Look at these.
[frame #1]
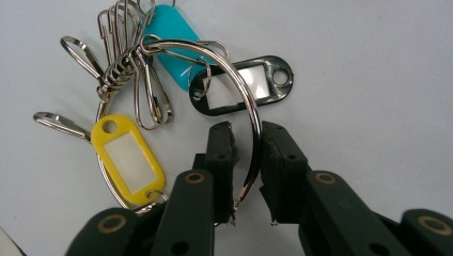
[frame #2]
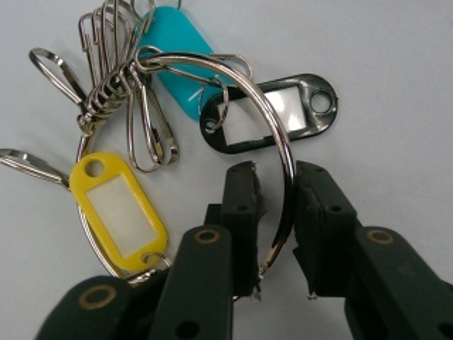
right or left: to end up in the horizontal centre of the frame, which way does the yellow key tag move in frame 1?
right

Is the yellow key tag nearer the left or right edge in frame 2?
left

